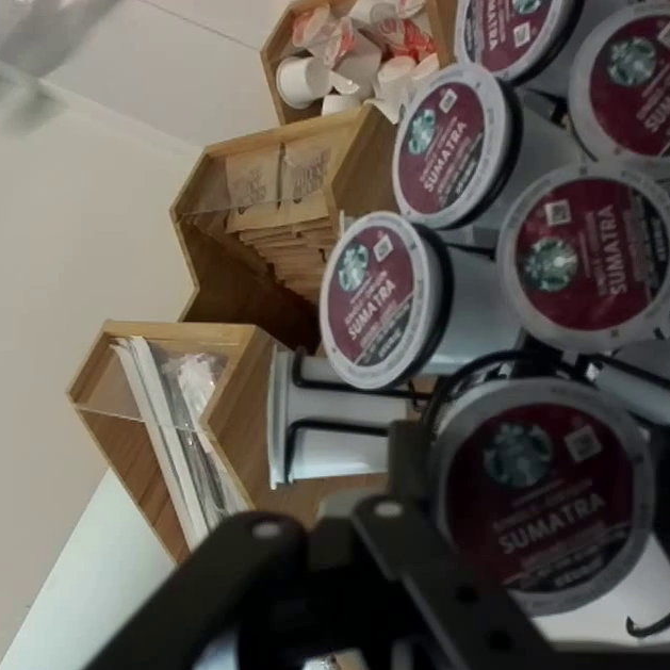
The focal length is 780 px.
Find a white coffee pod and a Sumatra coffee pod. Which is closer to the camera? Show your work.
White coffee pod: pixel (593, 251), depth: about 20.3 cm
Sumatra coffee pod: pixel (541, 464), depth: about 15.2 cm
Comparison: 15.2 < 20.3
Closer to the camera: Sumatra coffee pod
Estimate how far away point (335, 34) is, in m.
0.52
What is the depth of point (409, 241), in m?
0.21
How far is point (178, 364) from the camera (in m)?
0.44
